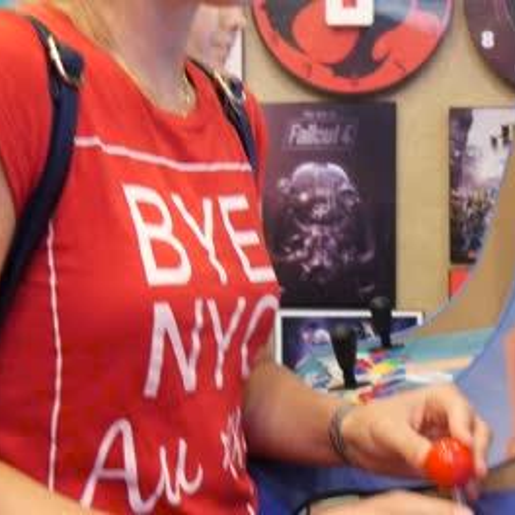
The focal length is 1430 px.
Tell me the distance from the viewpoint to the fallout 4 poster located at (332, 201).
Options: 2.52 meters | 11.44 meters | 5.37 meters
2.52 meters
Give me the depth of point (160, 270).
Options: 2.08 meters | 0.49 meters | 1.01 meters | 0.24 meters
1.01 meters
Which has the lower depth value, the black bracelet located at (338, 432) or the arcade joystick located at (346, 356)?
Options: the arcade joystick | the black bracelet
the black bracelet
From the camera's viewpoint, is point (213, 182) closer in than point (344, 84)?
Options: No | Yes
Yes
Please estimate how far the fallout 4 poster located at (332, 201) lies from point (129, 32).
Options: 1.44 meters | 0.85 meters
1.44 meters
